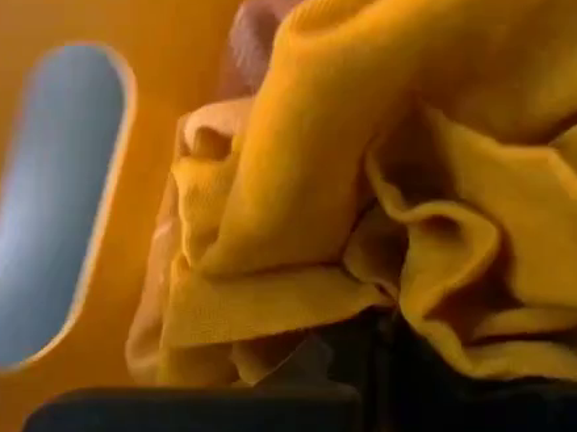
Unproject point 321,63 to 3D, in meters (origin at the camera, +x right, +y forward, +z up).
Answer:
(0.006, 0.072, 0.026)

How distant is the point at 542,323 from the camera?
0.068m

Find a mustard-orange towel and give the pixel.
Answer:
[443,311]

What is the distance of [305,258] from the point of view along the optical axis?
3.81 inches

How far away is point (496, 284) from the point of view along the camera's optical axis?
0.077 meters

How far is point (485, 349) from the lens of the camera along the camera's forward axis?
0.066 metres

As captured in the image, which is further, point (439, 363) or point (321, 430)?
point (439, 363)

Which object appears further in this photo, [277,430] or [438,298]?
[438,298]

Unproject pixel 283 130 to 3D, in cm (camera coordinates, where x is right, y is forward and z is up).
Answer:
(-0.1, 7.9, 1.6)

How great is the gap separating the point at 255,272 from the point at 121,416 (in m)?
0.061

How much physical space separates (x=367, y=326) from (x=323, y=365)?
0.062 feet

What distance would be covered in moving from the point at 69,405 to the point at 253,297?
58mm

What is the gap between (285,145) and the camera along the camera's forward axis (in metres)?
0.080

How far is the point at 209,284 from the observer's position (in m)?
0.099

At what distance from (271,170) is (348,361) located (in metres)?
0.039

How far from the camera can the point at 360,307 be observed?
8.5 cm

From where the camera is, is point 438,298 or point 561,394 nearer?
point 561,394

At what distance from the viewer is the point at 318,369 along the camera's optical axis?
62 mm
